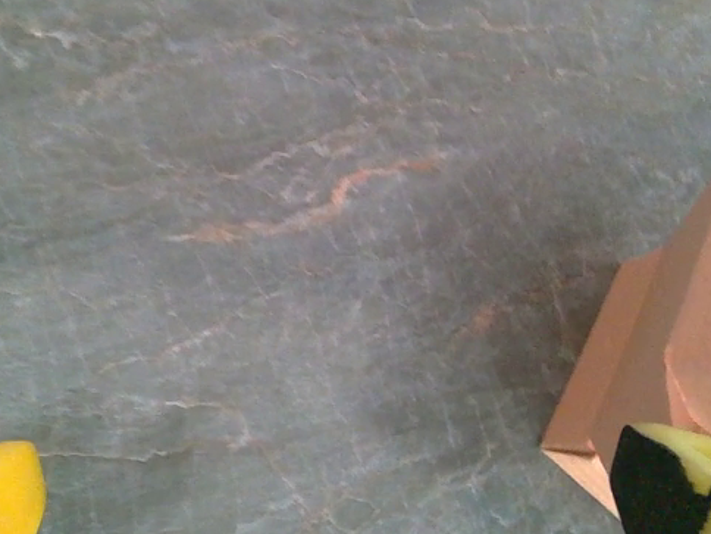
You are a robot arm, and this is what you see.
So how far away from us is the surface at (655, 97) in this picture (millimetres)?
479 millimeters.
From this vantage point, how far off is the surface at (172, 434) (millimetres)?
260 millimeters.
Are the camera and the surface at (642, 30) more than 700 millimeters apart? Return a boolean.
False
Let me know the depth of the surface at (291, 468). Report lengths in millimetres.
281 millimeters.
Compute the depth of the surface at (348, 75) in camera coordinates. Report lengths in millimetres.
350 millimeters.
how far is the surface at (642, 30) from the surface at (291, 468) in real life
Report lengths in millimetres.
457 millimeters.
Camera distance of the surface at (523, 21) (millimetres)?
431 millimeters.
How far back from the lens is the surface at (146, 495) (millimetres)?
250 millimeters.
